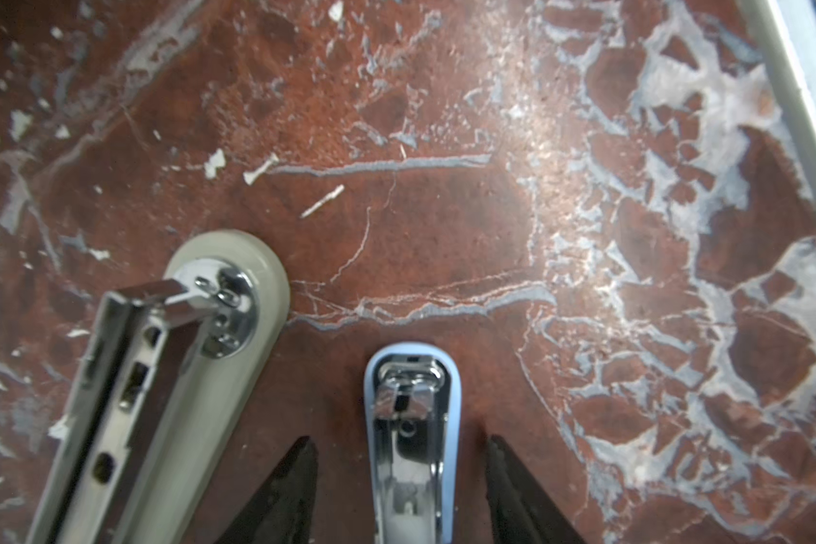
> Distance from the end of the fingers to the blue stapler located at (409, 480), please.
It's 0.8cm.
